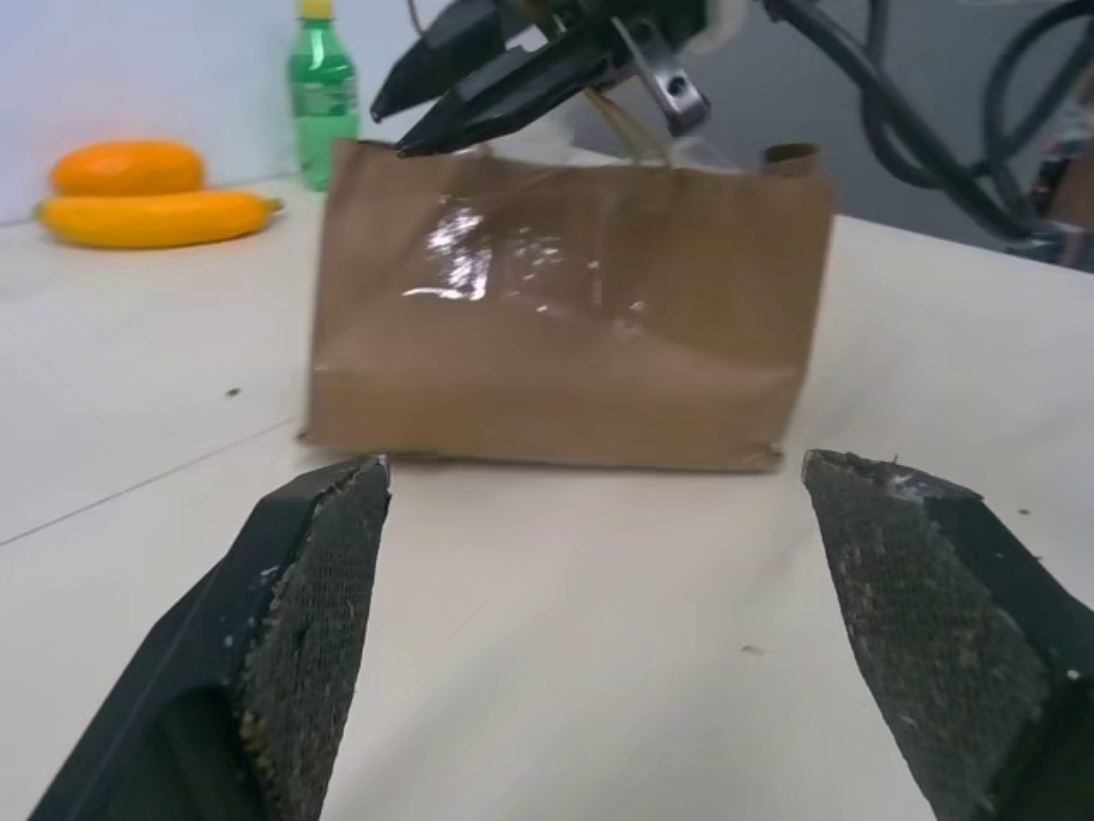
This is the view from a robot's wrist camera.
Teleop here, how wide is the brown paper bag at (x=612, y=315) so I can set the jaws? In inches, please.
4.7 in.
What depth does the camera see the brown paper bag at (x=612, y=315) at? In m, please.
0.270 m.
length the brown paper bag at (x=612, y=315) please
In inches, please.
7.7 in.
